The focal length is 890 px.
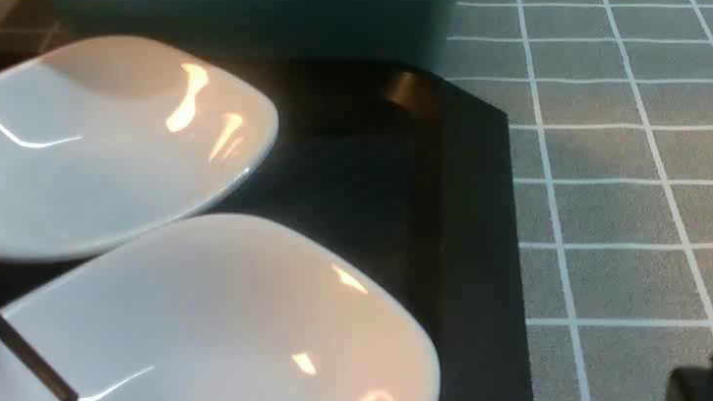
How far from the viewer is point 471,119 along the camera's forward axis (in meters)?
0.331

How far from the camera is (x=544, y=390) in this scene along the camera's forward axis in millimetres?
270

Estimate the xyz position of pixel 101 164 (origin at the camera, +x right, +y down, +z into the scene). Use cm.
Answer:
(-9.8, -1.4, 36.3)

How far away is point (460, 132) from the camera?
12.79 inches

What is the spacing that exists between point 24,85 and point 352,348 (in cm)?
19.3

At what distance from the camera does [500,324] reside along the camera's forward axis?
0.834 ft

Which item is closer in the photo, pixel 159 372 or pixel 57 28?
pixel 159 372

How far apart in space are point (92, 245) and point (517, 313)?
13.3 centimetres

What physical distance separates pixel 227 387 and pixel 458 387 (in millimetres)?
75

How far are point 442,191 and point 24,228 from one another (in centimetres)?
15.1

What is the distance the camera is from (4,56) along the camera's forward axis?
41.7 cm

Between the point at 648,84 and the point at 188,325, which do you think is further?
the point at 648,84

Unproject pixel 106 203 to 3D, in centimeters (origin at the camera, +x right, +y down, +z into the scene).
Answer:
(-9.1, 0.1, 34.4)

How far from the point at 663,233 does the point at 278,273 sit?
0.144 meters

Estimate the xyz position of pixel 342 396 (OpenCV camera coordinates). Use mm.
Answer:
(-4, 56, 257)

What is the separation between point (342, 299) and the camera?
0.266 m

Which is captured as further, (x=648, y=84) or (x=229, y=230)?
(x=648, y=84)

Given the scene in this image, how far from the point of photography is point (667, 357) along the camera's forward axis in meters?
0.277

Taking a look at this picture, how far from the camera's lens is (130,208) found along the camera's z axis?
0.340 m

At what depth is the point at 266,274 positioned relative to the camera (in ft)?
0.923
